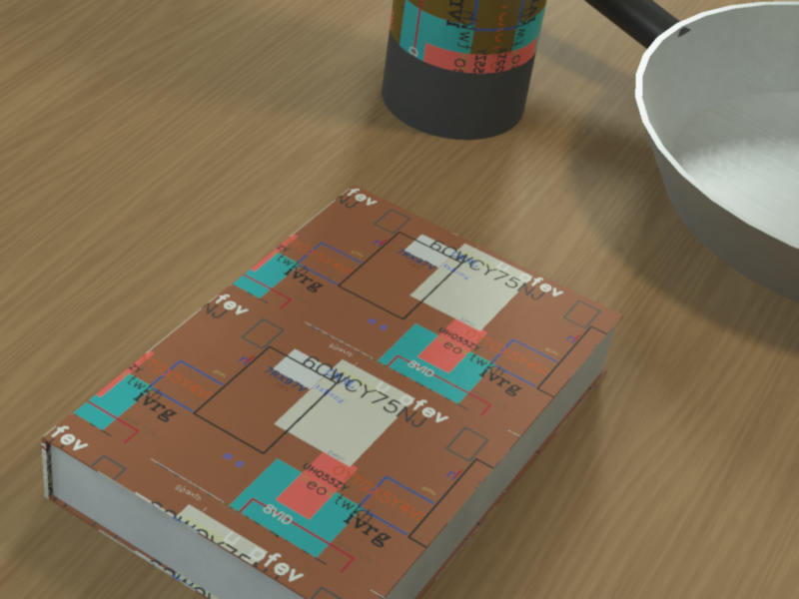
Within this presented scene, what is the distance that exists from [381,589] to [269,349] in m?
0.119

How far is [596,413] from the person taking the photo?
60.9 cm

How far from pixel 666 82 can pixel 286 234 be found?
0.733 ft

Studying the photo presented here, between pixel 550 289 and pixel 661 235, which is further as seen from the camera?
pixel 661 235

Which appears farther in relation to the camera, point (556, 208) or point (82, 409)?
point (556, 208)

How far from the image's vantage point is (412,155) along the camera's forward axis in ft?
2.405

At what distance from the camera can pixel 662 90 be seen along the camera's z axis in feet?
2.477

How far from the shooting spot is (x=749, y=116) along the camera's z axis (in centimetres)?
78.9

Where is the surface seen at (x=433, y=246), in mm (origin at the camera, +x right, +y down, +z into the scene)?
(15, -23, 628)

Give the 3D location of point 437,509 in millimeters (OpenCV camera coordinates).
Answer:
(13, 74, 517)

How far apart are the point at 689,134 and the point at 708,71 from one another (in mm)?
43

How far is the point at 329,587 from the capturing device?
1.593 ft

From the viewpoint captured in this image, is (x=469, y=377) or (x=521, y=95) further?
(x=521, y=95)

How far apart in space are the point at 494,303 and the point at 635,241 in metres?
0.125

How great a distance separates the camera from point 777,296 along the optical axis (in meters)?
0.682

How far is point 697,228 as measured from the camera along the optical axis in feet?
2.287

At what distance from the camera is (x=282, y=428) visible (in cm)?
53.7
